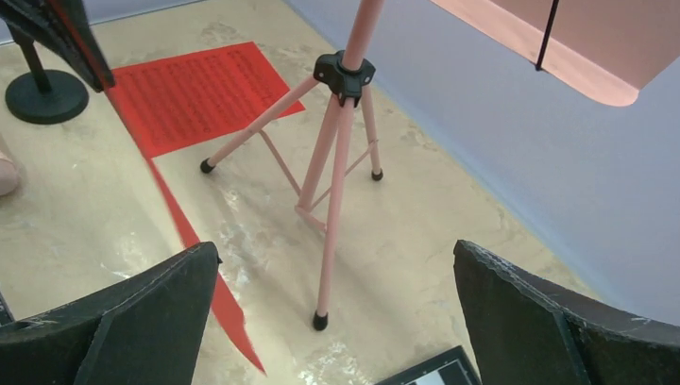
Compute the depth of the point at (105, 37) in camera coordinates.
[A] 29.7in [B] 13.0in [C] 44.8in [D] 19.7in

[A]

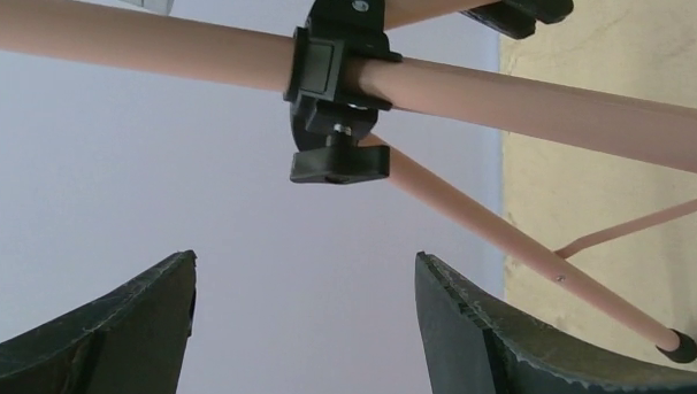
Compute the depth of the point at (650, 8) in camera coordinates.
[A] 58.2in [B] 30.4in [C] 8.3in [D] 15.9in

[D]

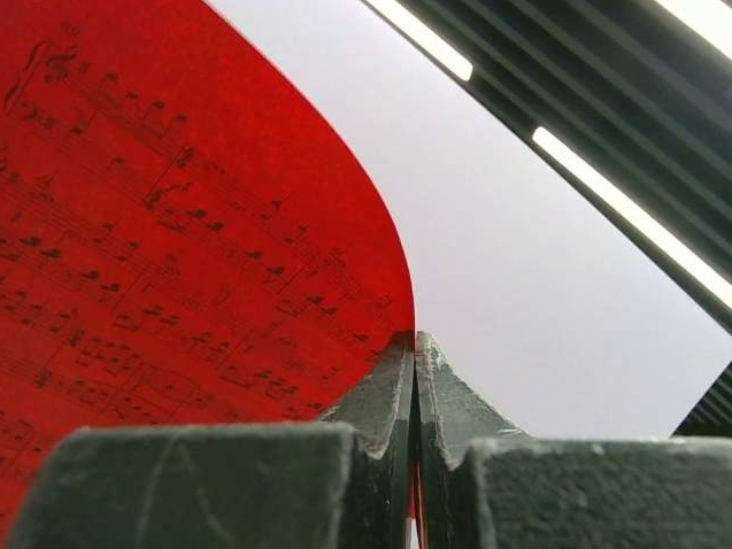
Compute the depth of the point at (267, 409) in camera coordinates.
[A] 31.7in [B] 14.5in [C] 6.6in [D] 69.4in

[C]

